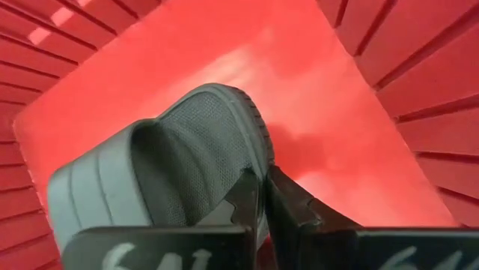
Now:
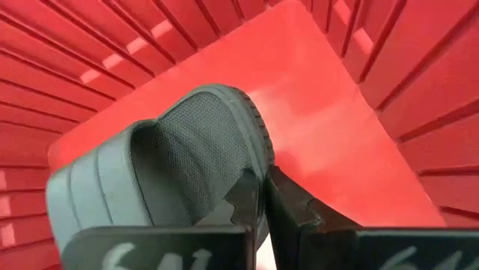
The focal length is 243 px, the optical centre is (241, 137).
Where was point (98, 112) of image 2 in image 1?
[60, 78]
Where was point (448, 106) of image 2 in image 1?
[425, 42]
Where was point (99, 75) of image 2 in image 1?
[50, 35]
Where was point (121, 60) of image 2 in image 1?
[72, 14]
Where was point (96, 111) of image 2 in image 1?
[59, 77]
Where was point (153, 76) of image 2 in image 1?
[116, 34]
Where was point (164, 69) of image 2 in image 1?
[126, 26]
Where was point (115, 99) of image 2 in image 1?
[77, 63]
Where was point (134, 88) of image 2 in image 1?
[96, 49]
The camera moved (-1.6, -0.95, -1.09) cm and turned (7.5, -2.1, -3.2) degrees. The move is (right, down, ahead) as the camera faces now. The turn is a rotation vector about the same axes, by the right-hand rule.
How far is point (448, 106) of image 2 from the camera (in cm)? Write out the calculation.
Match in image 1: (425, 42)
Lens distortion: small
With the camera's turn undone = (425, 42) rotated by (-7.5, 2.1, 3.2) degrees = (436, 85)
Disparity in y = 85 − 106 = -21 px
Pixels from centre = 85 − 137 = -52 px
Depth = (focal length × move down − pixels from centre × move ahead) ÷ disparity = (243 × (-0.95) − (-52) × (-1.09)) ÷ (-21) = (-230.85 − 56.68) ÷ (-21) = -287.53 ÷ (-21) = 13.7 cm
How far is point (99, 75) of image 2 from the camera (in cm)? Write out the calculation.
Match in image 1: (50, 35)
Lens distortion: small
With the camera's turn undone = (50, 35) rotated by (-7.5, 2.1, 3.2) degrees = (77, 63)
Disparity in x = 77 − 99 = -22 px
Pixels from centre = 77 − 241 = -164 px
Depth = (focal length × move right − pixels from centre × move ahead) ÷ disparity = (243 × (-1.6) − (-164) × (-1.09)) ÷ (-22) = (-388.8 − 178.76) ÷ (-22) = -567.56 ÷ (-22) = 25.8 cm
